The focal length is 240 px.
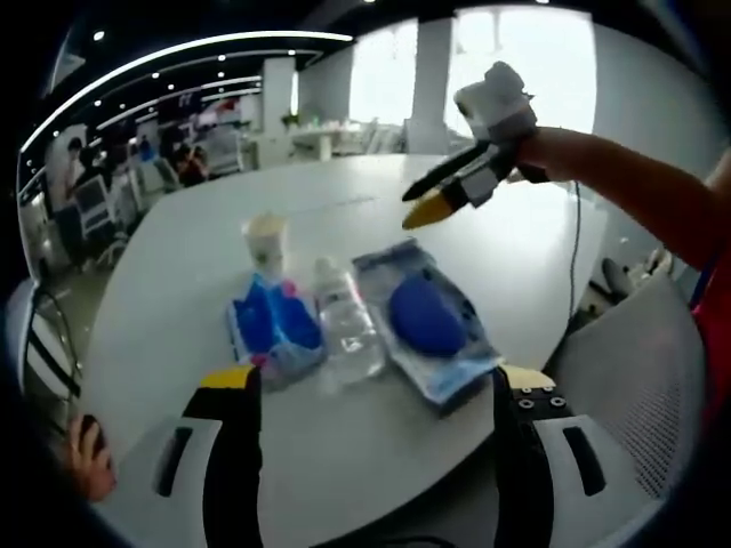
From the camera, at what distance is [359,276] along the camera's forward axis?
30.9 centimetres

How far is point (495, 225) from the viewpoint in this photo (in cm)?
57.6

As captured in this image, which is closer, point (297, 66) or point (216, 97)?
point (216, 97)

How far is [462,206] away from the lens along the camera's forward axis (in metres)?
0.21

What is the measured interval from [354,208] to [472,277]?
0.34m

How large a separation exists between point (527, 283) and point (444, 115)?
288.9 centimetres

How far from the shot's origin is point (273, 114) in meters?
4.24

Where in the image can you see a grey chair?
(640, 377)

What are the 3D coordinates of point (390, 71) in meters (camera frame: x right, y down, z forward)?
(0.231, -3.115, 2.878)

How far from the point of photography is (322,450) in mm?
165

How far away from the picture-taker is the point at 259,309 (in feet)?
0.88

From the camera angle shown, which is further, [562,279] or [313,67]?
[313,67]

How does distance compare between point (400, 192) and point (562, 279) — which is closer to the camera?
point (562, 279)

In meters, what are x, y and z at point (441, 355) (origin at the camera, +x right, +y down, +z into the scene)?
(0.072, 0.095, 0.247)

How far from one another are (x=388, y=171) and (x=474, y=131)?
76.7 cm

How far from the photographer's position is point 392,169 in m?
0.99

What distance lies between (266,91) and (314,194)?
530.0cm

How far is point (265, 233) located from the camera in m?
0.35

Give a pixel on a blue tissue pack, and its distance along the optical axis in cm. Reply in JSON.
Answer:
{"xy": [274, 325], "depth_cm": 22.2}

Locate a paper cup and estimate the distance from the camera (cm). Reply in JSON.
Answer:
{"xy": [265, 238], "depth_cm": 30.4}

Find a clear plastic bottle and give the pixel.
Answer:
(346, 329)

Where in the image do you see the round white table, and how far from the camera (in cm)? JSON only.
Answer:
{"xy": [171, 263], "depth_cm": 36.1}
